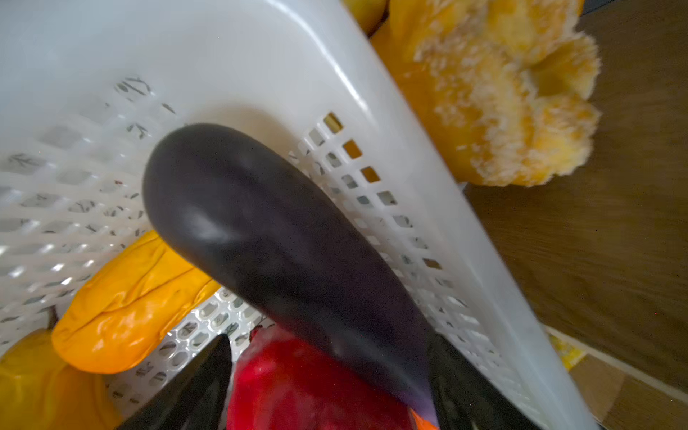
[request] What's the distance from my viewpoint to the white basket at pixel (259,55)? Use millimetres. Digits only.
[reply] 75
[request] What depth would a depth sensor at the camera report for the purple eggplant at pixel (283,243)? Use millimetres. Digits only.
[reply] 81
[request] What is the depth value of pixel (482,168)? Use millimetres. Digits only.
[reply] 104
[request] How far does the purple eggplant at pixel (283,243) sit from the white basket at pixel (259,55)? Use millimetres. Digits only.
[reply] 57
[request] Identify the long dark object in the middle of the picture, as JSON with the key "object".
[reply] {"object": "eggplant"}
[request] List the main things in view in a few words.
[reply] eggplant, red and yellow produce, orange pepper-like item, white basket, fluffy yellow item
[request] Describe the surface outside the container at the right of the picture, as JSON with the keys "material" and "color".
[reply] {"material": "wood or wood-look", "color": "brown"}
